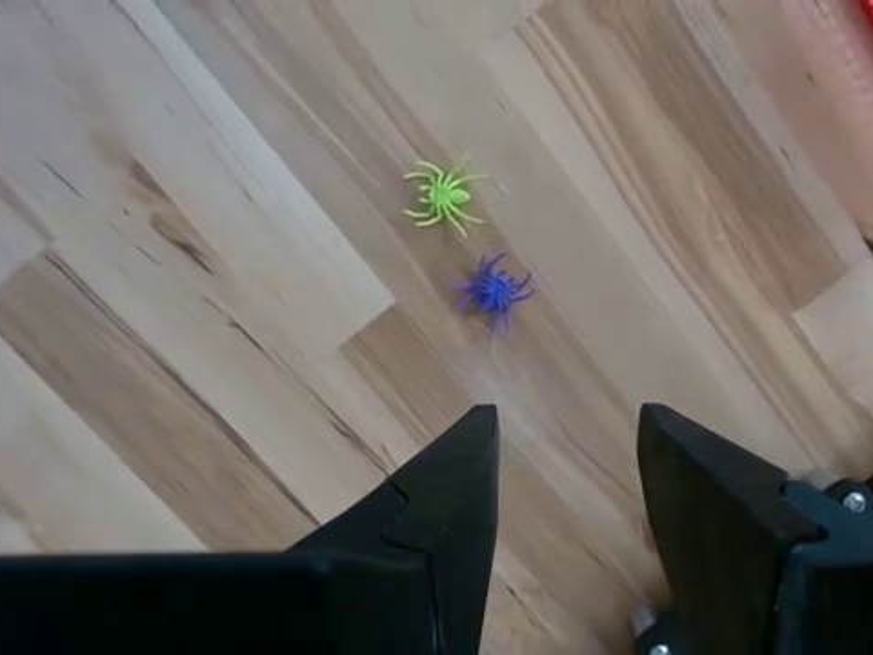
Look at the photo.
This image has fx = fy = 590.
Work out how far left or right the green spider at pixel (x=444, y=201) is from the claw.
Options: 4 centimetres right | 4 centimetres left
4 centimetres left
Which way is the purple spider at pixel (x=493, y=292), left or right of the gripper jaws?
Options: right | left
left
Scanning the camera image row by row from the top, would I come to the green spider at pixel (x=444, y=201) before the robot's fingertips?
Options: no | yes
yes
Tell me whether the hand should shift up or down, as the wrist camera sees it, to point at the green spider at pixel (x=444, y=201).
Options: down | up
up
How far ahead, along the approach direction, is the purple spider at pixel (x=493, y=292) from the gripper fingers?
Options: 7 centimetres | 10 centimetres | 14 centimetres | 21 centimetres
14 centimetres
